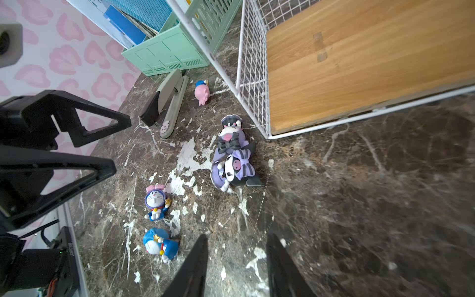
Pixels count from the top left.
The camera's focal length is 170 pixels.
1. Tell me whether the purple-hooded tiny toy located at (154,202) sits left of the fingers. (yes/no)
yes
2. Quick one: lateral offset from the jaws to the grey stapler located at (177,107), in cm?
12.9 centimetres left
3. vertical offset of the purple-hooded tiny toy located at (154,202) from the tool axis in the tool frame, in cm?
8.9 centimetres down
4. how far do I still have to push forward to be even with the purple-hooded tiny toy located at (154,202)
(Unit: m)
approx. 0.125 metres
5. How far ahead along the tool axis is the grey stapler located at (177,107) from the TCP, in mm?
approx. 293 millimetres
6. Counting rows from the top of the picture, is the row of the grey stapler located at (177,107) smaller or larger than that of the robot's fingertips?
smaller
